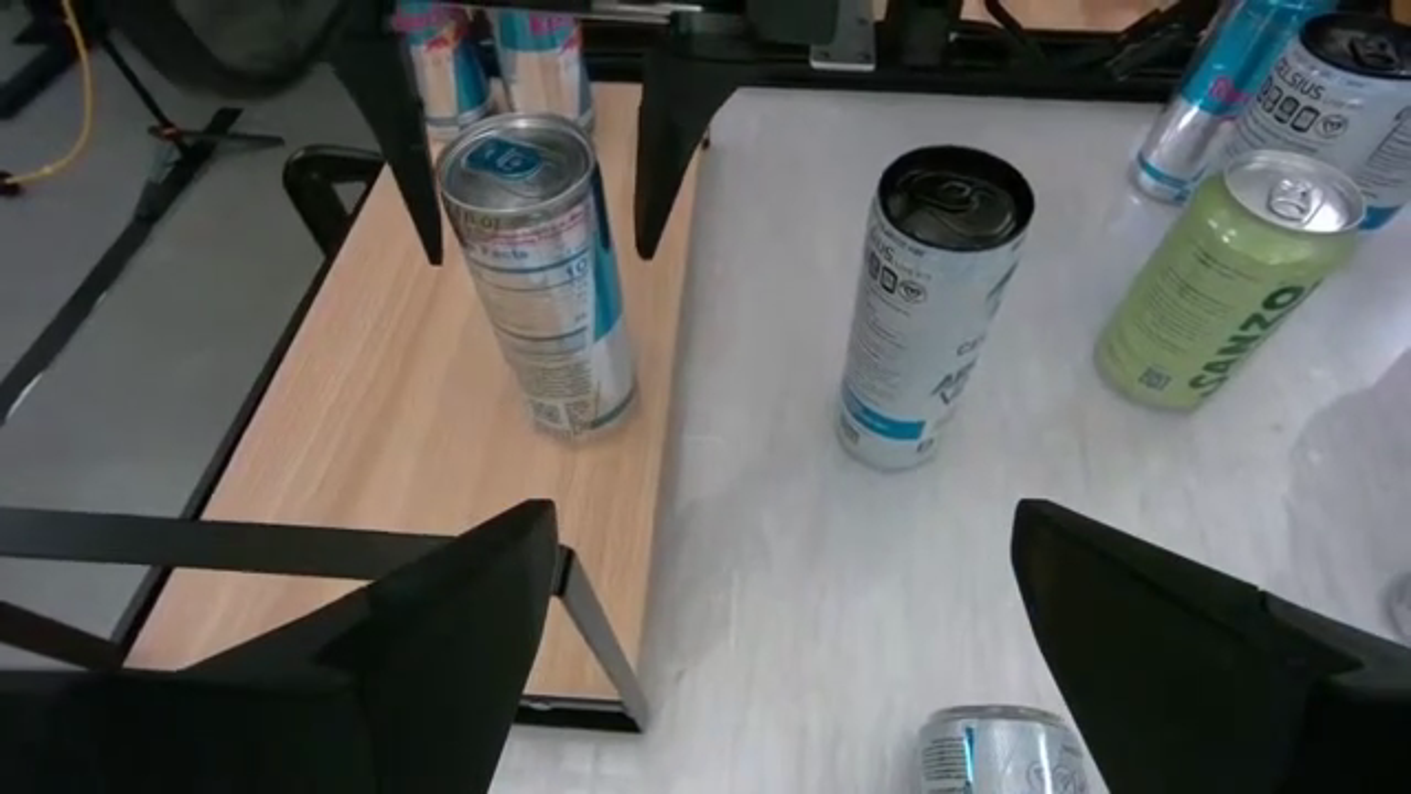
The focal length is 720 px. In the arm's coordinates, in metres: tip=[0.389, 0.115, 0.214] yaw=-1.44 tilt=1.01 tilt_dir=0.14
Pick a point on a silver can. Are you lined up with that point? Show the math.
Silver can: pixel (997, 748)
Spot straight below the gripper: (749, 787)
Offset right in the image ≈ 0.083 m
Offset up in the image ≈ 0.002 m
Image right, in the arm's axes = (cos(yaw), sin(yaw)) = (cos(-1.44), sin(-1.44)) = (0.130, -0.991)
Image up, in the arm's axes = (-sin(yaw), cos(yaw)) = (0.991, 0.130)
Move = offset right * image right + offset up * image up = 0.083 * (0.130, -0.991) + 0.002 * (0.991, 0.130) = (0.013, -0.082) m
Goal = tip + move = (0.389, 0.115) + (0.013, -0.082) = (0.402, 0.033) m
Distance to move = sqrt(0.013^2 + (-0.082)^2) = 0.083 m
Lined up (within 0.02 m)? 0.083 >= 0.02, so no
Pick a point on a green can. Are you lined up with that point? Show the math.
Green can: pixel (1262, 239)
Spot straight below the gripper: (749, 787)
Offset right in the image ≈ 0.218 m
Offset up in the image ≈ 0.183 m
Image right, in the arm's axes = (cos(yaw), sin(yaw)) = (cos(-1.44), sin(-1.44)) = (0.130, -0.991)
Image up, in the arm's axes = (-sin(yaw), cos(yaw)) = (0.991, 0.130)
Move = offset right * image right + offset up * image up = 0.218 * (0.130, -0.991) + 0.183 * (0.991, 0.130) = (0.210, -0.192) m
Goal = tip + move = (0.389, 0.115) + (0.210, -0.192) = (0.599, -0.077) m
Distance to move = sqrt(0.210^2 + (-0.192)^2) = 0.285 m
Lined up (within 0.02 m)? 0.285 >= 0.02, so no
